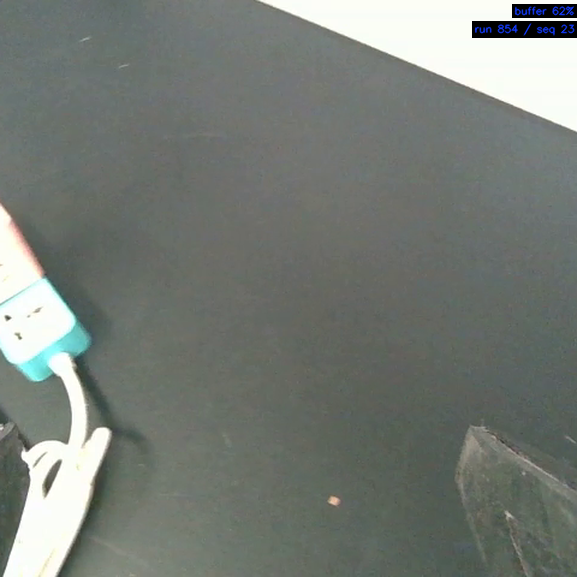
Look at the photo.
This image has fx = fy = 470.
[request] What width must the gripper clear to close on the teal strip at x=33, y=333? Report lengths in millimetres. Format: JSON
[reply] {"estimate_mm": 50}
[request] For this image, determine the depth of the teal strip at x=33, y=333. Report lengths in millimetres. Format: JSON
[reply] {"estimate_mm": 304}
